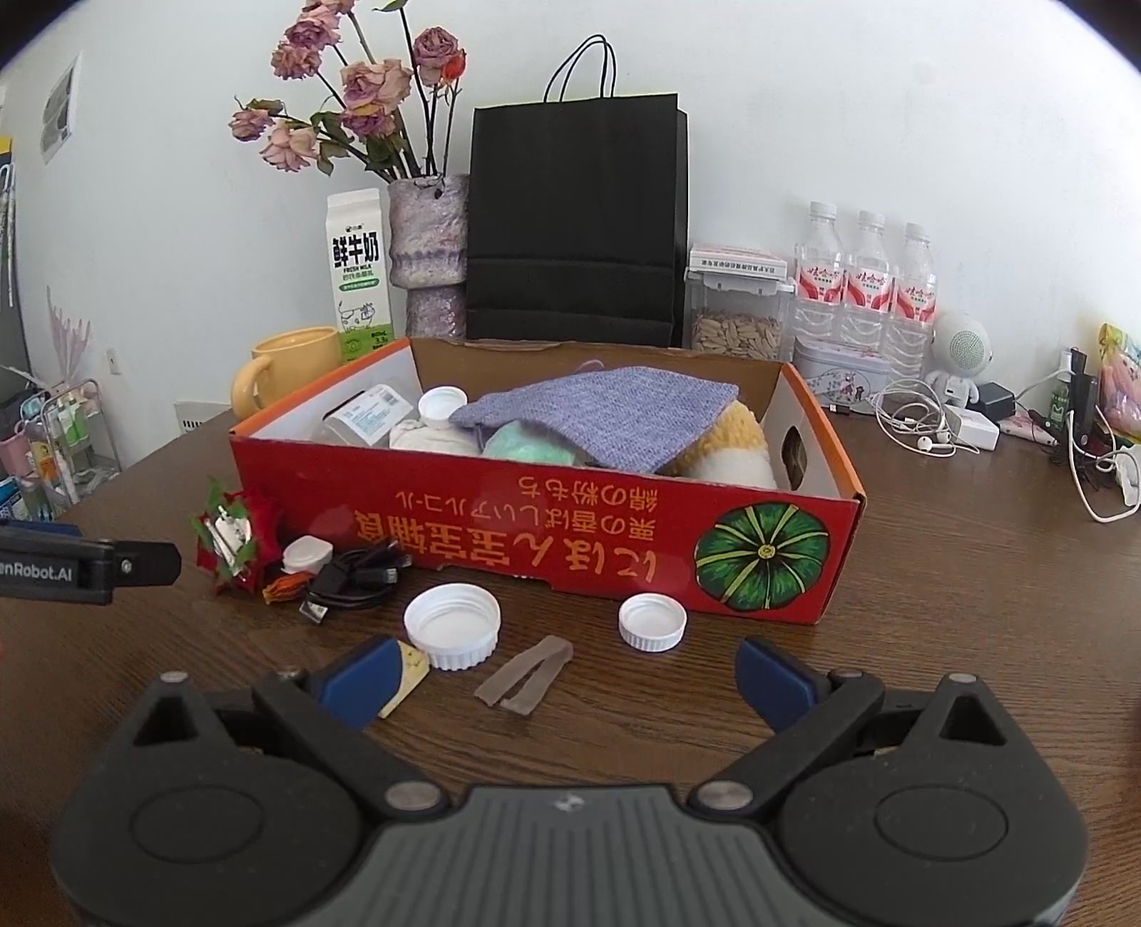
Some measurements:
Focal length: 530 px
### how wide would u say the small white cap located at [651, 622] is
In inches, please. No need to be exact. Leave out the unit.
1

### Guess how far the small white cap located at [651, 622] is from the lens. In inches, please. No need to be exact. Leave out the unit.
9

